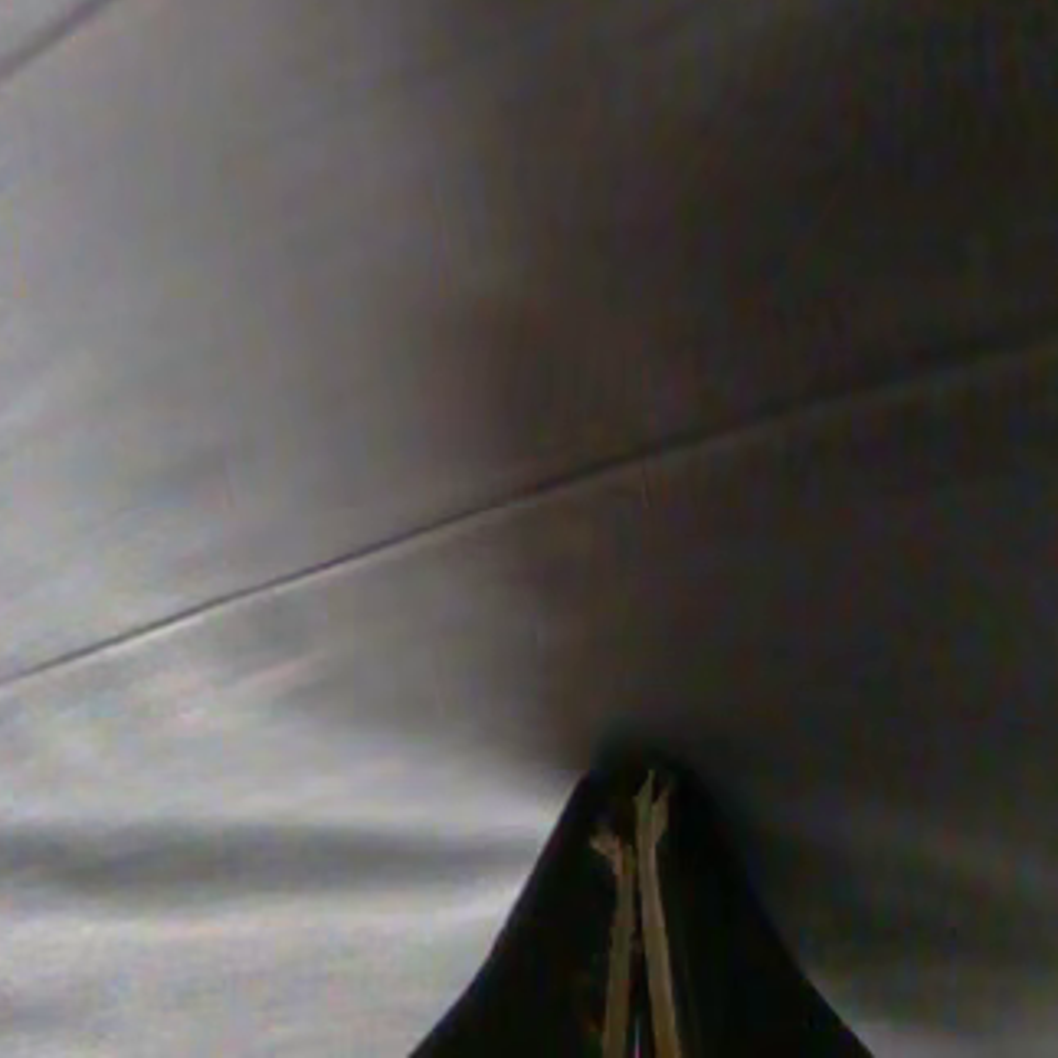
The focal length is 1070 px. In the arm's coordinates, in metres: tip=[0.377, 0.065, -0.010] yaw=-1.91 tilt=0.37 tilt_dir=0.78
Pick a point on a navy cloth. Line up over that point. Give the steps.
Navy cloth: at (574, 371)
Going straight down, the gripper lands at: (641, 834)
Gap right in the picture: about -0.005 m
Gap up in the picture: about 0.043 m
Picture right, in the arm's axes = (cos(yaw), sin(yaw)) = (cos(-1.91), sin(-1.91)) = (-0.333, -0.943)
Picture up, in the arm's axes = (-sin(yaw), cos(yaw)) = (0.943, -0.333)
Move = gap right * picture right + gap up * picture up = -0.005 * (-0.333, -0.943) + 0.043 * (0.943, -0.333) = (0.042, -0.010) m
Goal = tip + move = (0.377, 0.065) + (0.042, -0.010) = (0.419, 0.055) m
Length of the move = sqrt(0.042^2 + (-0.010)^2) = 0.043 m
Lined up before the move (within 0.02 m)? 0.043 >= 0.02, so no
